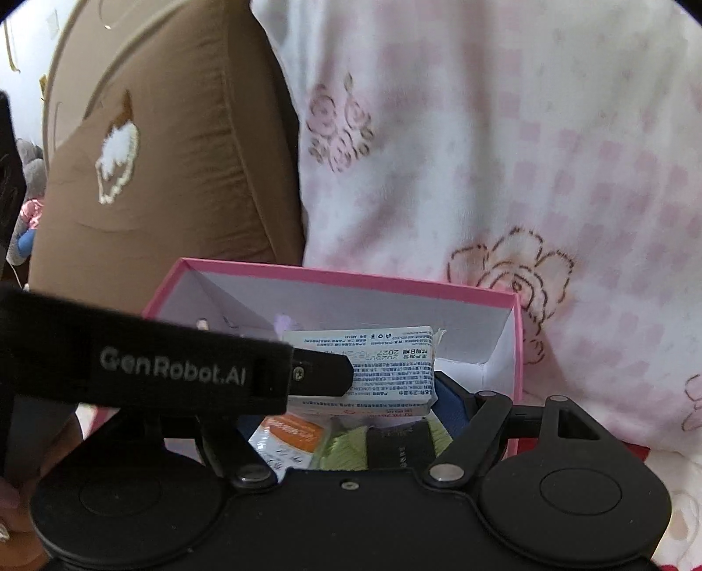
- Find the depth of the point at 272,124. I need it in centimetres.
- roughly 26.7 centimetres
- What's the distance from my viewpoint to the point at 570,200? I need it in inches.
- roughly 6.4 inches
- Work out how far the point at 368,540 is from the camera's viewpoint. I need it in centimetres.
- roughly 4.2 centimetres
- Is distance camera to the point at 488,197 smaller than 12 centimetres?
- no
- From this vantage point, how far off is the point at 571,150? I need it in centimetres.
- roughly 14.6 centimetres
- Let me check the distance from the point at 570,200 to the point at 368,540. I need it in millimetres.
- roughly 208 millimetres
